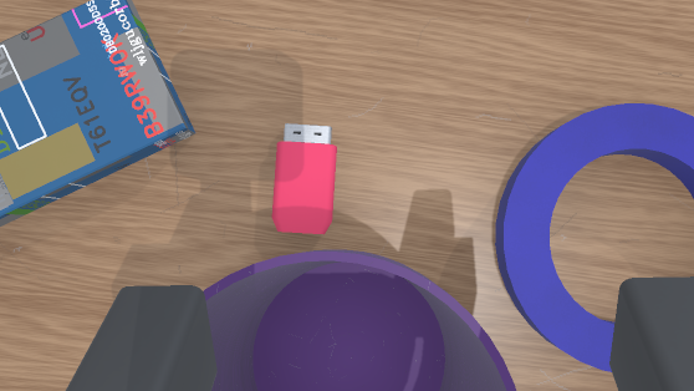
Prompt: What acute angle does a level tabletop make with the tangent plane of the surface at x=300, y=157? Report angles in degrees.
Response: 0 deg

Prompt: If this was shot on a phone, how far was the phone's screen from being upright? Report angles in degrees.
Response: 86 deg

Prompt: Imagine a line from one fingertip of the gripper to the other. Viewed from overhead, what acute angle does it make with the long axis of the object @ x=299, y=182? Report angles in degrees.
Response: 86 deg

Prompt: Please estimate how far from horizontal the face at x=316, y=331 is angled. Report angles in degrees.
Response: 0 deg

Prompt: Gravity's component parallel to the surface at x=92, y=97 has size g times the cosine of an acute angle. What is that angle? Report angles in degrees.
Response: 90 deg

